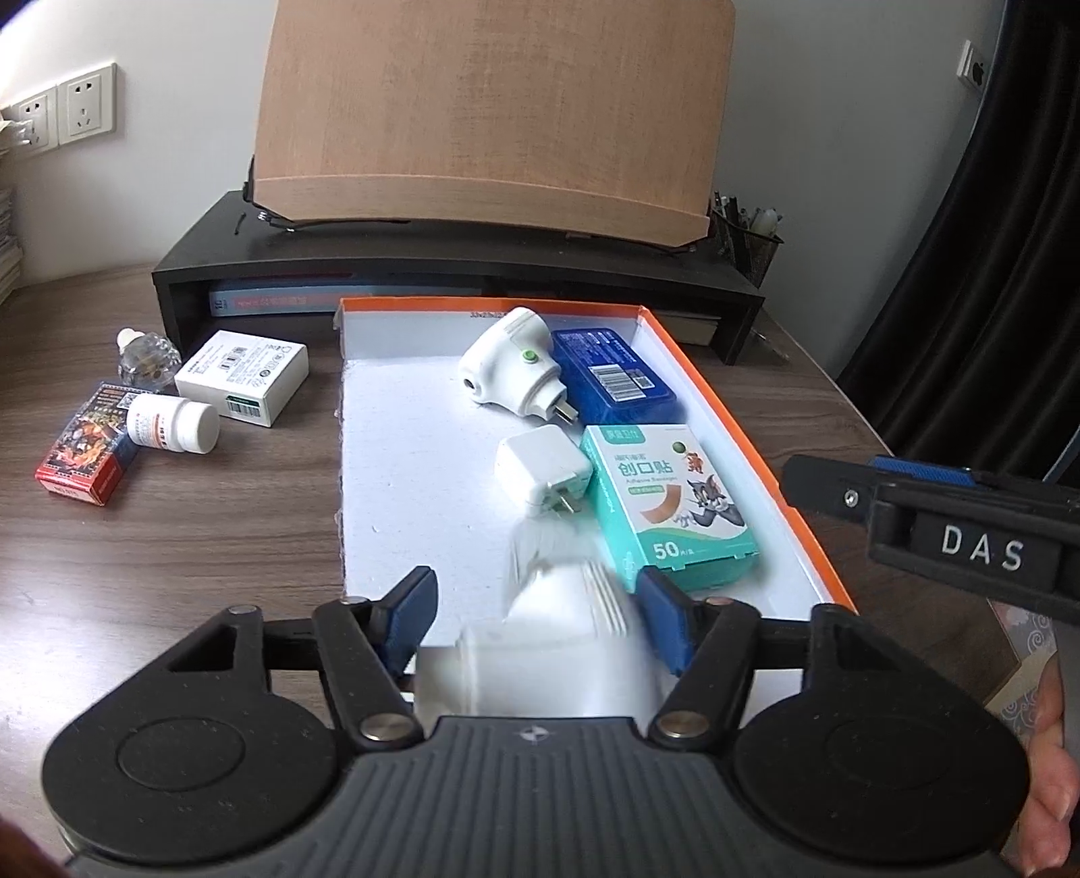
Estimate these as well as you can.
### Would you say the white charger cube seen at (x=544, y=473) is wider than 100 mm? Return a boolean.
False

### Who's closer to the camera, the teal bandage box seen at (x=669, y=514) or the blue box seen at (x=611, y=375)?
teal bandage box

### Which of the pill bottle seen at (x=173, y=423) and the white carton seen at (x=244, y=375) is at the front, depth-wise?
pill bottle

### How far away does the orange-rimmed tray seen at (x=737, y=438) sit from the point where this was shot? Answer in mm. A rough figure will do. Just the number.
285

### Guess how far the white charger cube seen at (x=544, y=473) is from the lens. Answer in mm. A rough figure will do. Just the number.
257

